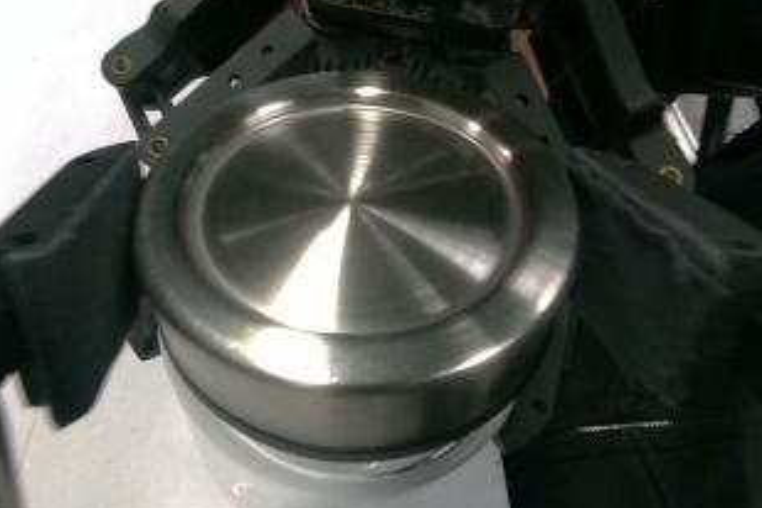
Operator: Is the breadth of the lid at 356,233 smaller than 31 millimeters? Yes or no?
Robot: No
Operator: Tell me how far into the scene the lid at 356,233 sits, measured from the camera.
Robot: Roughly 8.1 centimeters.
